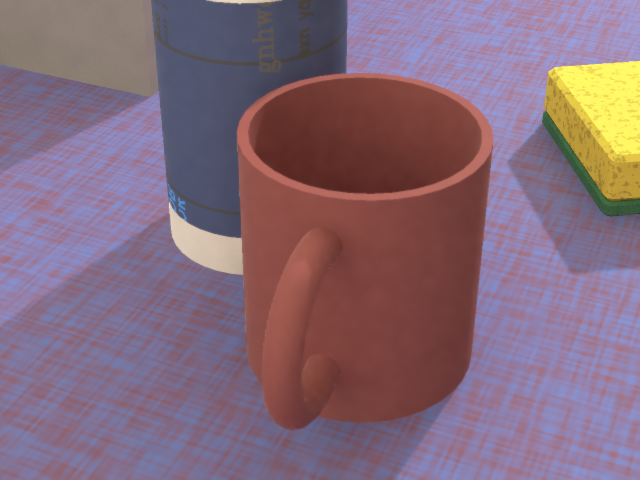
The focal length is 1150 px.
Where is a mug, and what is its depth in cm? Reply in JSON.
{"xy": [370, 244], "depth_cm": 29.1}
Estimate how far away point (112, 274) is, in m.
0.384
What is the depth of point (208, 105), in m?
0.350
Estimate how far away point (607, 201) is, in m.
0.411
